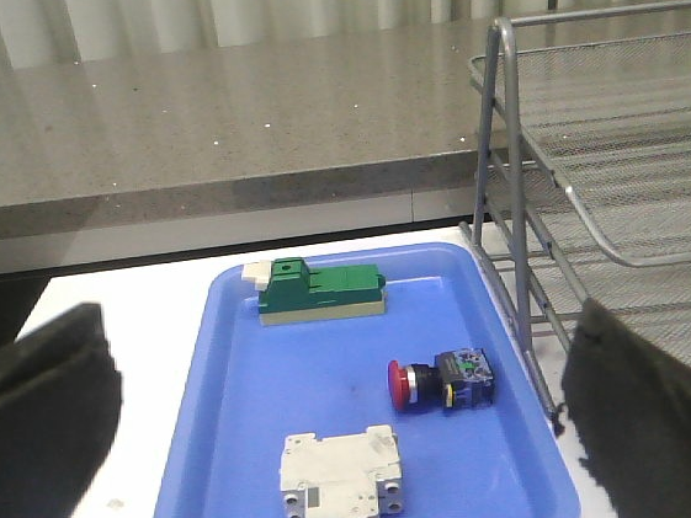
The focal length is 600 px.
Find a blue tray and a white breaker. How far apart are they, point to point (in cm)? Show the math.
Blue tray: at (484, 469), depth ~ 41.7 cm
White breaker: at (341, 481), depth ~ 38.0 cm
Difference across the image ~ 9.8 cm
Depth difference = 41.7 - 38.0 = 3.7 cm
Straight-line distance = sqrt(difference across the image**2 + depth difference**2) = sqrt(9.8**2 + 3.7**2) = 10.5 cm
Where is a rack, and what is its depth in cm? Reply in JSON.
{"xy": [621, 175], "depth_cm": 44.8}
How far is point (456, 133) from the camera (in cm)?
70.1
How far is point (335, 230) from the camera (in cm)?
70.0
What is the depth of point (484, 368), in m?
0.460
